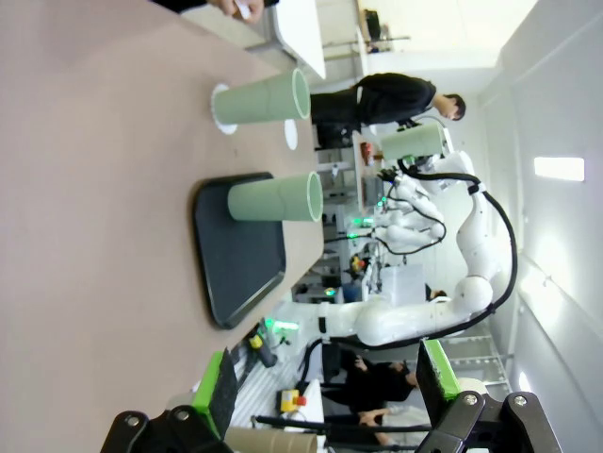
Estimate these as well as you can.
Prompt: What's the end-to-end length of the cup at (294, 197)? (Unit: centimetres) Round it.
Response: 17cm.

